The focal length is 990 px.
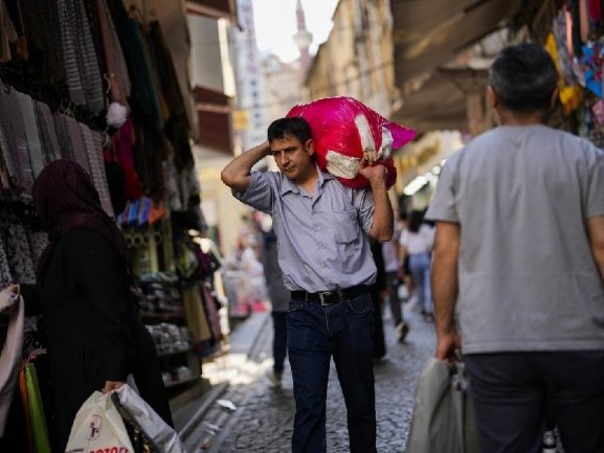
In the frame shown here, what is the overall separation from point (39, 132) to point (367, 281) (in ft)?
8.36

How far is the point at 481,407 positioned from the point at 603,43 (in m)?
7.33

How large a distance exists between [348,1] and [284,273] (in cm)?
5254

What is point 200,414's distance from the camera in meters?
8.91

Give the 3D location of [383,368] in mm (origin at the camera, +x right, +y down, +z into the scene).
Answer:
(927, 1617, 11231)

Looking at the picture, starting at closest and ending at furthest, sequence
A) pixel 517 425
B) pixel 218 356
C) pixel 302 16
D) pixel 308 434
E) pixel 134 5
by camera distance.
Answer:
pixel 517 425
pixel 308 434
pixel 134 5
pixel 218 356
pixel 302 16

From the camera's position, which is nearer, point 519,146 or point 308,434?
point 519,146

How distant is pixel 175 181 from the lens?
427 inches

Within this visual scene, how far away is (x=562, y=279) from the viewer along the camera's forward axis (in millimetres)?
3159

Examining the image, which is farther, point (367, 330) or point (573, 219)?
point (367, 330)

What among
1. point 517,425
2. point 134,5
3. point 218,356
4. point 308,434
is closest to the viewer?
point 517,425

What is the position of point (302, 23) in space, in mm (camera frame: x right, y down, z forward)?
(0, -5857, 28549)

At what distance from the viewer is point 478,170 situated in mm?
3250

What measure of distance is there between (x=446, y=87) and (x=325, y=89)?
43606mm

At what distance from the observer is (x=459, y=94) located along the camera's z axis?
20194mm

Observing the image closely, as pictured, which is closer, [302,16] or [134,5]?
[134,5]

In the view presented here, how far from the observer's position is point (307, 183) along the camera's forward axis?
5.00 m

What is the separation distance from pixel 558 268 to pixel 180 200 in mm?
8206

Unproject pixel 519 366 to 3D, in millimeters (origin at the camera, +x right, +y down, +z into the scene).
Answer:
(698, 450, 3165)

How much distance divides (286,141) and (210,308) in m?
6.49

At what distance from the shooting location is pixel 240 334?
19330 mm

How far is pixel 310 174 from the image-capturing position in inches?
197

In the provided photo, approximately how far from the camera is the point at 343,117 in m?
4.99
